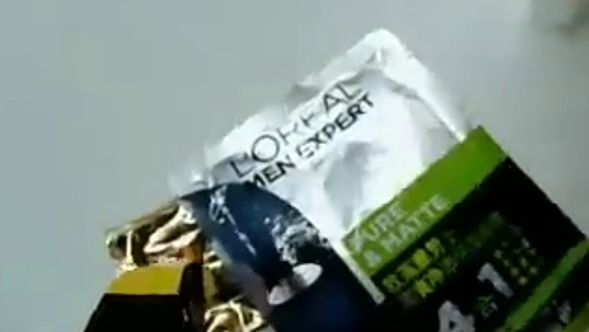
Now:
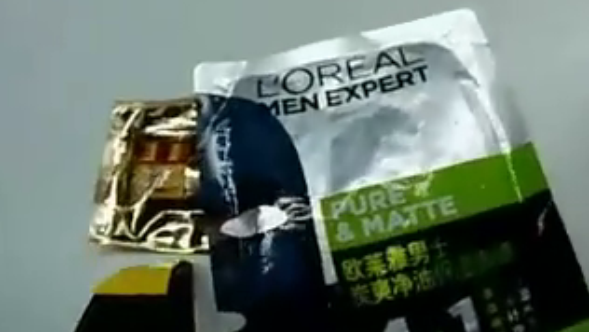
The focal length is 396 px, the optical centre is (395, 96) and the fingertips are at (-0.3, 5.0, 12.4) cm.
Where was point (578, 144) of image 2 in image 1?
[514, 106]
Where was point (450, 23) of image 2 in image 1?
[370, 47]
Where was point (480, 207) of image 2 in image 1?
[464, 193]
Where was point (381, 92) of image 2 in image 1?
[341, 130]
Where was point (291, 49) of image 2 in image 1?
[242, 122]
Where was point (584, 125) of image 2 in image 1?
[512, 88]
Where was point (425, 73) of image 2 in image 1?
[370, 99]
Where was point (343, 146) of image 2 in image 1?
[334, 189]
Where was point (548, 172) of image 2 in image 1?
[501, 143]
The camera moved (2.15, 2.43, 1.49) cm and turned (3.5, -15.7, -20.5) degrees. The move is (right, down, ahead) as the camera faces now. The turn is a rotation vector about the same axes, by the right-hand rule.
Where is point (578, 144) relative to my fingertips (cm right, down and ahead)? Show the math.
Match in image 1: (514, 106)
Lens distortion: large, but it has little effect on this depth
With the camera's turn undone = (514, 106) rotated by (-3.5, 15.7, 20.5) degrees = (627, 201)
Disparity in y = 201 − 144 = 57 px
Pixels from centre = 201 − 96 = 105 px
Depth = (focal length × move down − pixels from centre × move ahead) ÷ disparity = (396 × 2.43 − 105 × 1.49) ÷ 57 = (962.28 − 156.45) ÷ 57 = 805.83 ÷ 57 = 14.1 cm
Right of the camera ≈ 7.1 cm
Down from the camera ≈ 1.9 cm
From the fingertips = (right, down, depth) − fingertips = (7.1, 1.9, 14.1) − (-0.3, 5.0, 12.4) = (7.4, -3.1, 1.7) cm
Would the fingertips close on that exact spot? no
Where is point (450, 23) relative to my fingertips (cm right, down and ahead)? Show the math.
Match in image 1: (370, 47)
Lens distortion: small
With the camera's turn undone = (370, 47) rotated by (-3.5, 15.7, 20.5) degrees = (492, 84)
Disparity in y = 84 − 23 = 61 px
Pixels from centre = 84 − 96 = -12 px
Depth = (focal length × move down − pixels from centre × move ahead) ÷ disparity = (396 × 2.43 − (-12) × 1.49) ÷ 61 = (962.28 − (-17.88)) ÷ 61 = 980.16 ÷ 61 = 16.1 cm
Right of the camera = (x − centre x) × depth ÷ focal length = (450 − 395) × 16.1 ÷ 396 = 2.2 cm
Down from the camera = (y − centre y) × depth ÷ focal length = (23 − 96) × 16.1 ÷ 396 = -3.0 cm
From the fingertips = (right, down, depth) − fingertips = (2.2, -3.0, 16.1) − (-0.3, 5.0, 12.4) = (2.5, -8.0, 3.7) cm
Would the fingertips close on that exact spot? no
